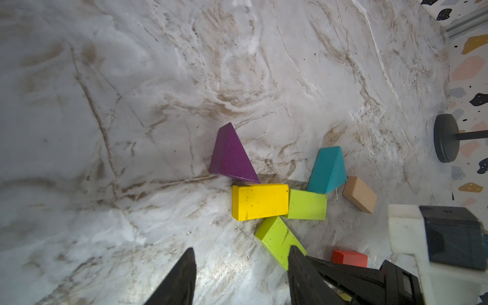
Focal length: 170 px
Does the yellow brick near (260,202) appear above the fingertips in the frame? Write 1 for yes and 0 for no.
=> 1
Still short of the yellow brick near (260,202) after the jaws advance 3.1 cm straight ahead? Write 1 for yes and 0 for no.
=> 1
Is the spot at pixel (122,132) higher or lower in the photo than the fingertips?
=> higher
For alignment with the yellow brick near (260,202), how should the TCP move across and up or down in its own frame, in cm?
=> right by 1.8 cm, down by 2.4 cm
